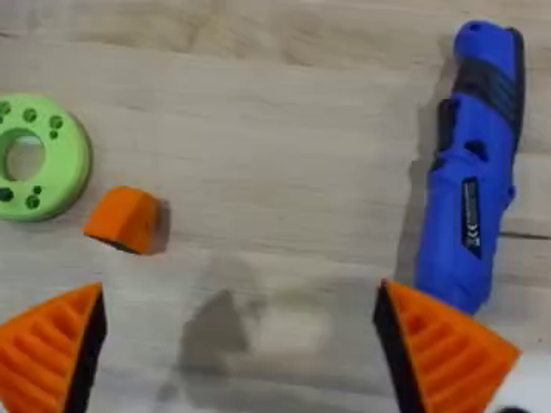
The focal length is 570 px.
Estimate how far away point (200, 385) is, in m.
0.393
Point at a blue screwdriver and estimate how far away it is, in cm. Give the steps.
Position in the image: (474, 172)
Opposite edges: (433, 158), (512, 175)
Size in the image = √((512 - 433)² + (175 - 158)²) = 81 px
True size ≈ 4.9 cm
Distance from the camera = focal length · true size / size in the image = 570 · 4.9 / 81 = 34.5 cm
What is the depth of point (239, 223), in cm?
40.0
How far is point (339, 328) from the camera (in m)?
0.392
